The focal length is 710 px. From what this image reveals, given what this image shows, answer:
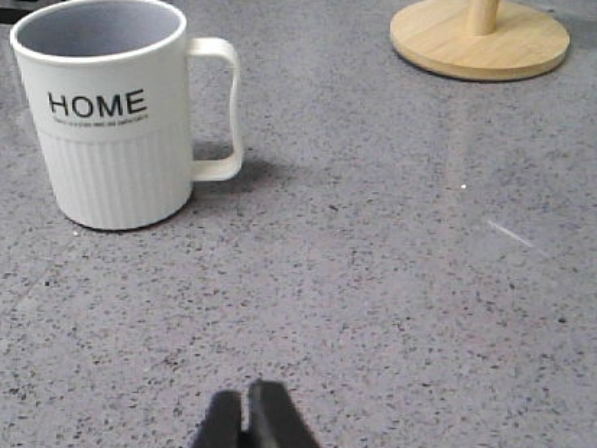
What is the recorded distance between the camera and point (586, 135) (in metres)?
0.429

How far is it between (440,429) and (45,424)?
0.475 ft

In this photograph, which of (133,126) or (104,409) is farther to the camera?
(133,126)

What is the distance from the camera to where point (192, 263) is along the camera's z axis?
0.335 metres

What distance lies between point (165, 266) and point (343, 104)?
18.8 centimetres

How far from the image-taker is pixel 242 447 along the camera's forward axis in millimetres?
92

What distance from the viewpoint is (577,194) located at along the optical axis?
0.381 meters

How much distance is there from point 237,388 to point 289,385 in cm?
2.0

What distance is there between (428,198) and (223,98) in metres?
0.169

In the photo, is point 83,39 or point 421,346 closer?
point 421,346

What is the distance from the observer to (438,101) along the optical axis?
0.465m

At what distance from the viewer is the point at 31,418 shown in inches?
10.14

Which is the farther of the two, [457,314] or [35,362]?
[457,314]

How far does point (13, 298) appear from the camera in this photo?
1.025 ft

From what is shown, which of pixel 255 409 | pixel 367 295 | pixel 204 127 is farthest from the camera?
pixel 204 127

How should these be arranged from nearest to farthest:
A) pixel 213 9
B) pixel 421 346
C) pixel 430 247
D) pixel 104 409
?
pixel 104 409 < pixel 421 346 < pixel 430 247 < pixel 213 9

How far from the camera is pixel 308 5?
24.06 inches

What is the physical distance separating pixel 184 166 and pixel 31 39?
3.60 inches

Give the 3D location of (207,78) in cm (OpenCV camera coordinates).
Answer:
(-6.4, -10.3, 50.0)

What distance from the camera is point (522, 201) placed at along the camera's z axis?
37.7 centimetres

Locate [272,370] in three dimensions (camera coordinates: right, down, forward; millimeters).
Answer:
(-10, 58, 280)

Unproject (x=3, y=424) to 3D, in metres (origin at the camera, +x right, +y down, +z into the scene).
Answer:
(-0.110, 0.074, 0.255)

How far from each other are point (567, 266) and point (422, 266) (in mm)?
65
